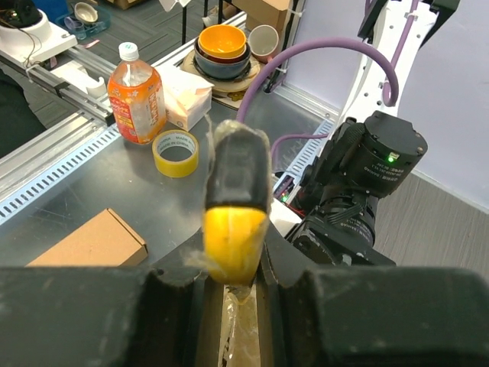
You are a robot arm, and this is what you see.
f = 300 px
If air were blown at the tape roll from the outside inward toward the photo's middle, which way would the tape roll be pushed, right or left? right
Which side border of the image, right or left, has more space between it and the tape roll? right
